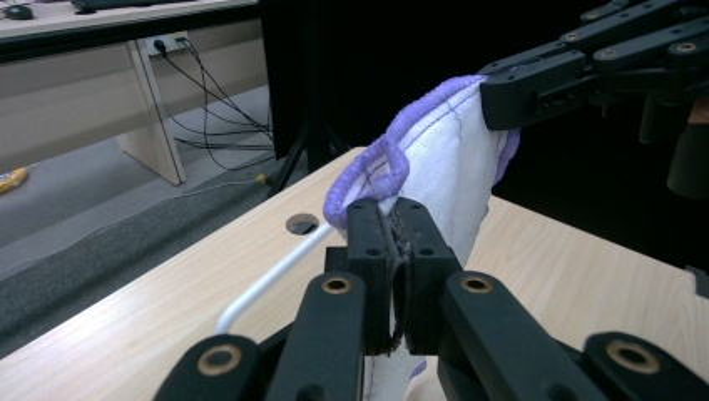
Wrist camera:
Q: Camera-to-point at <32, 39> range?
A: 30.2 in
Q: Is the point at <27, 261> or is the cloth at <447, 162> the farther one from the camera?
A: the point at <27, 261>
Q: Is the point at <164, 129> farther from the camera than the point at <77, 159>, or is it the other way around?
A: the point at <77, 159>
